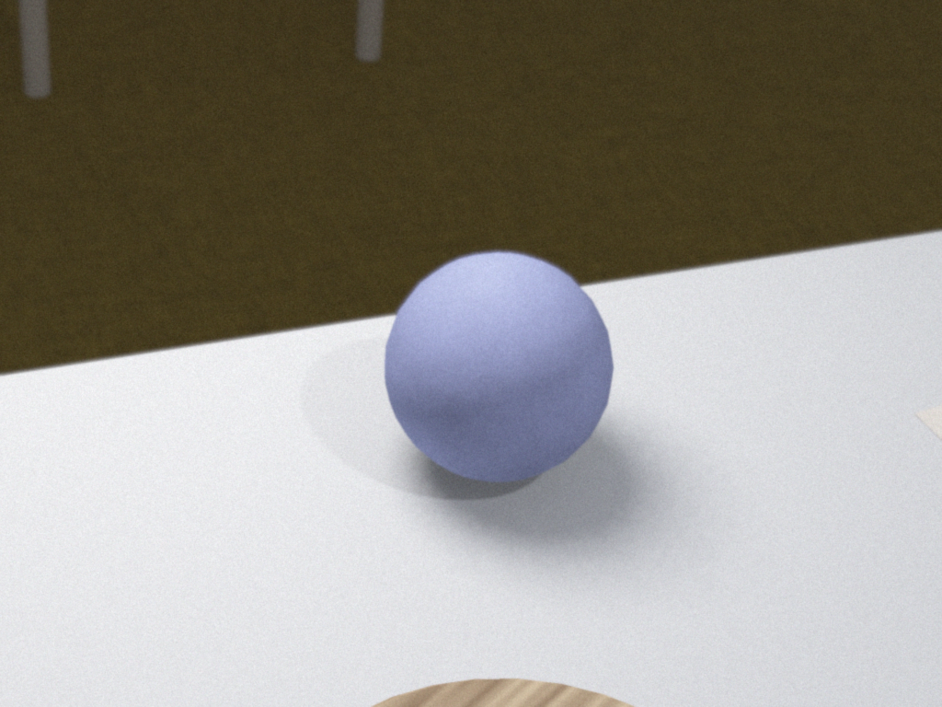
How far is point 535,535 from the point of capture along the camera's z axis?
1.682ft

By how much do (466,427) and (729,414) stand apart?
93mm

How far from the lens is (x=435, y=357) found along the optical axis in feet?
1.621

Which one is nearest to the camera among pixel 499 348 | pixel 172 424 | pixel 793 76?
pixel 499 348

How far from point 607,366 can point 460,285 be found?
1.63 inches

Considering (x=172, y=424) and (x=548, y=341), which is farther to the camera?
(x=172, y=424)

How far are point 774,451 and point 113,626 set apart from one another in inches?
7.01

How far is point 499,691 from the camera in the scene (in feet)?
1.056

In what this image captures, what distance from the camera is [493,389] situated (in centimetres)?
49.0

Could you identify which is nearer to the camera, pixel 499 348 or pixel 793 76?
pixel 499 348

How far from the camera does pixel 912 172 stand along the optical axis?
90.66 inches

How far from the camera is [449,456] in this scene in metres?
0.504

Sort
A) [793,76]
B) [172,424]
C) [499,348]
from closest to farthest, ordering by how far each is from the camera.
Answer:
[499,348]
[172,424]
[793,76]

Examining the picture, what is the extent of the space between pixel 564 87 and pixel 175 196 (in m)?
0.494

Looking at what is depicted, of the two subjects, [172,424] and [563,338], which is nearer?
[563,338]

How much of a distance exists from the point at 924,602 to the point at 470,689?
21.3 cm

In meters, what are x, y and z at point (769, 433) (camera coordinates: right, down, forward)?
(0.079, 0.021, 0.551)

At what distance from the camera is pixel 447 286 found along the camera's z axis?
501 millimetres

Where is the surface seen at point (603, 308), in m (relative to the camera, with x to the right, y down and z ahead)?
(0.037, -0.013, 0.589)

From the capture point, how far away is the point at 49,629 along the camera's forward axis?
47.5 cm

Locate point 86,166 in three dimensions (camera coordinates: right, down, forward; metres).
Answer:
(-0.402, -0.196, 2.187)

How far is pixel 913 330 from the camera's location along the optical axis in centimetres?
59.2

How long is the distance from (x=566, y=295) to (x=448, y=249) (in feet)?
5.315
